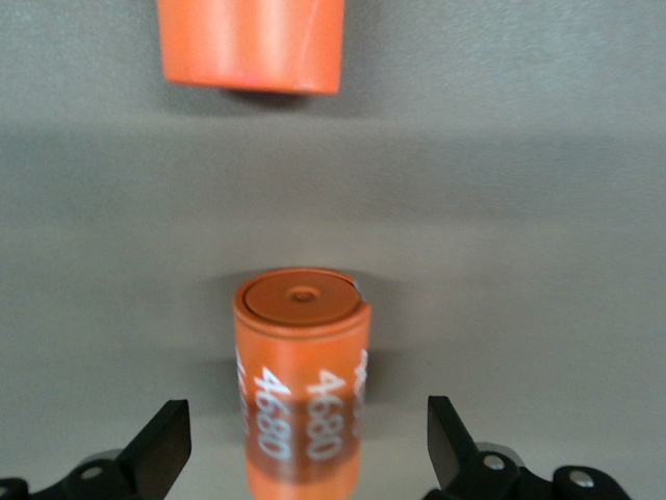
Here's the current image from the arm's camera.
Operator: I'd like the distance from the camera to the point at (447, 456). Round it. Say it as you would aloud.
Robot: Twelve centimetres.
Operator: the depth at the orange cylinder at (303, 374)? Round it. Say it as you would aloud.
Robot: Twelve centimetres.
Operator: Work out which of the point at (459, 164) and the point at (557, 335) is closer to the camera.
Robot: The point at (459, 164).
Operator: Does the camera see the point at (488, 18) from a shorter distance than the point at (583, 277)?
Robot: Yep.
